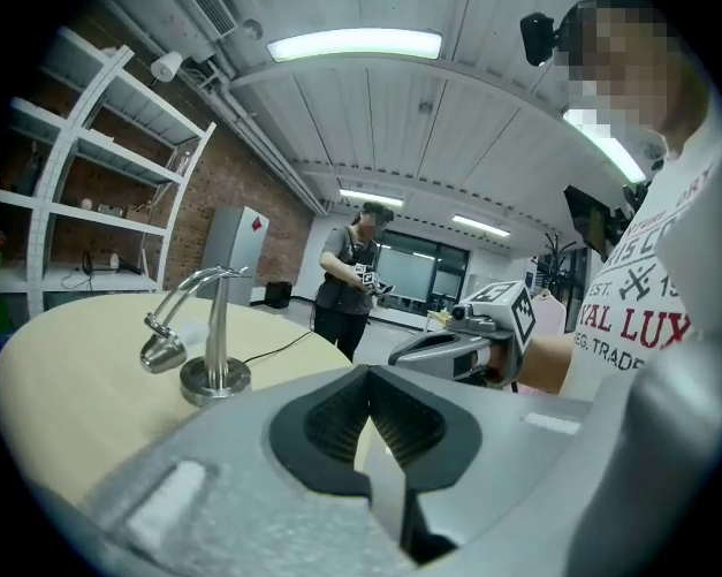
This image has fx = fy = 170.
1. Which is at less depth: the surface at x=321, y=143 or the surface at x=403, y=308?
surface at x=321, y=143
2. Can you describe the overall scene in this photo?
A gripper is in the foreground of a room with a brick wall, white shelving and bright ceiling lights. A silver desk lamp stands on a pale wooden table to the left. One person in a printed white shirt is close by on the right, and another in dark clothes stands further back holding a device.
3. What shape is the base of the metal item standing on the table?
Round, like a disc
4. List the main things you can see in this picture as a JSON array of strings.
["desk lamp", "table", "shelving unit", "grey cabinet", "person in dark clothes", "person in white printed shirt", "grippers", "black-and-white marker cube", "ceiling lights", "brick wall", "window"]
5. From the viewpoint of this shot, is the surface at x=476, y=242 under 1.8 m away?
no
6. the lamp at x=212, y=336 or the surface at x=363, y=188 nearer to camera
lamp at x=212, y=336
